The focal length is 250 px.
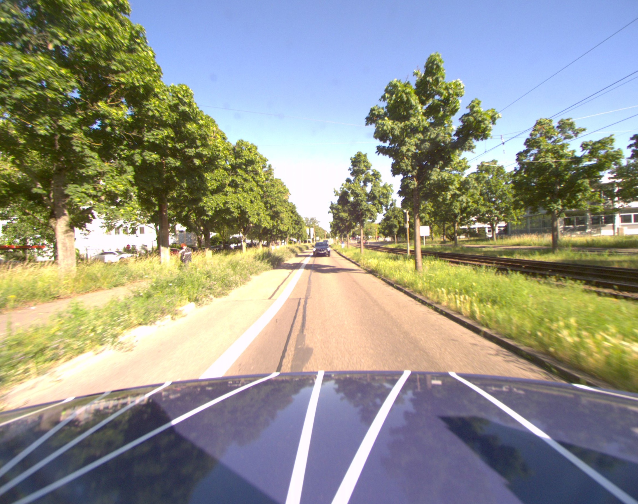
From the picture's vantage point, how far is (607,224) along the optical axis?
39291 millimetres

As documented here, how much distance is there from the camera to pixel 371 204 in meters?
23.8

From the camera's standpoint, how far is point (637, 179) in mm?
33066

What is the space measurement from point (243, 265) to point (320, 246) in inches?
628

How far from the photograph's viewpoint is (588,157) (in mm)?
14843

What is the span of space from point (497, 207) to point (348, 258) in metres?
32.7

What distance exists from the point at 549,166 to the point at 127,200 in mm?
22370

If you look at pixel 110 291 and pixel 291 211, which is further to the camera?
pixel 291 211

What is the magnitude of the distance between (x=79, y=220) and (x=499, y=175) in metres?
49.6

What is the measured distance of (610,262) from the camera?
11924mm

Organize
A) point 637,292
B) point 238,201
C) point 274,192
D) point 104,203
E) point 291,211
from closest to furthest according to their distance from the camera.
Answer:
1. point 637,292
2. point 104,203
3. point 238,201
4. point 274,192
5. point 291,211

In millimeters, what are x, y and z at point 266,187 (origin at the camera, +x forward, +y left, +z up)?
(31620, 6497, 8037)

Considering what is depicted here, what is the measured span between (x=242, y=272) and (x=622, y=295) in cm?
1235

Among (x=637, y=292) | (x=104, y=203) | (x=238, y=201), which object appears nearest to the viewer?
(x=637, y=292)

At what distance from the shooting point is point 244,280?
9882mm

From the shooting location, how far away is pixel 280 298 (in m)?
7.80

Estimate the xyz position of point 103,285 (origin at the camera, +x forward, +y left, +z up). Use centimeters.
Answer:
(919, 767, -118)

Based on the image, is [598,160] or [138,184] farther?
[598,160]

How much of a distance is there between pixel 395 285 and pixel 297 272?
21.8 ft

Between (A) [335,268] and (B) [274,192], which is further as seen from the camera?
(B) [274,192]

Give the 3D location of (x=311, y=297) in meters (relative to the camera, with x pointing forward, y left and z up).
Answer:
(7.80, 0.21, -1.38)

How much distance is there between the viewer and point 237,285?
28.2ft

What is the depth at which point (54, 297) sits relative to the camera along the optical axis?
7658 millimetres
